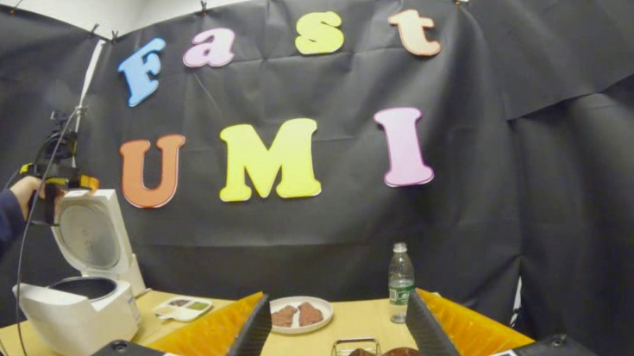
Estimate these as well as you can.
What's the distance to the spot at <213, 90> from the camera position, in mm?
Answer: Roughly 992 millimetres.
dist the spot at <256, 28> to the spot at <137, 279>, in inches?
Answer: Estimated: 48.4 inches.
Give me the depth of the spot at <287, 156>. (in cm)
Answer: It's roughly 96.2 centimetres from the lens.
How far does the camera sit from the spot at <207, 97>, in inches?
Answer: 38.9 inches from the camera.
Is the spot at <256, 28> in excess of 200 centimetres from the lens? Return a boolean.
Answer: False
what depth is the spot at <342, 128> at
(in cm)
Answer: 95.7 centimetres from the camera.
